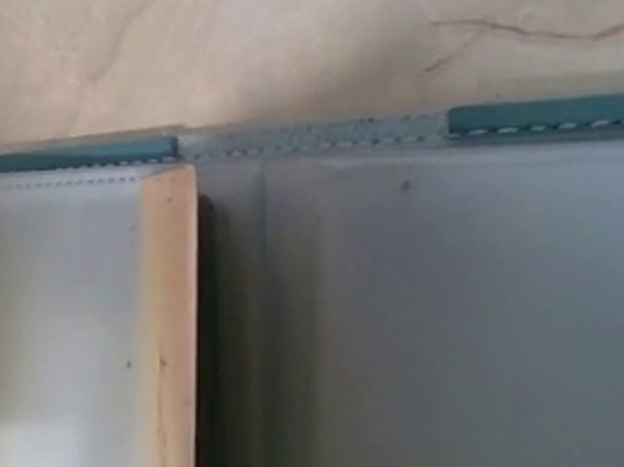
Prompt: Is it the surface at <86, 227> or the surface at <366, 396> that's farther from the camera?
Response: surface at <86, 227>

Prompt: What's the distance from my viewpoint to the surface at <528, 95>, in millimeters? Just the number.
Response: 101

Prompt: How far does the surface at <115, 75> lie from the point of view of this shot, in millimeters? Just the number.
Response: 136

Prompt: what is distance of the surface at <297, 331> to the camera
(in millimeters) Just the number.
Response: 113

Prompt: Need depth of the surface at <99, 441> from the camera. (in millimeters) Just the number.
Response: 132

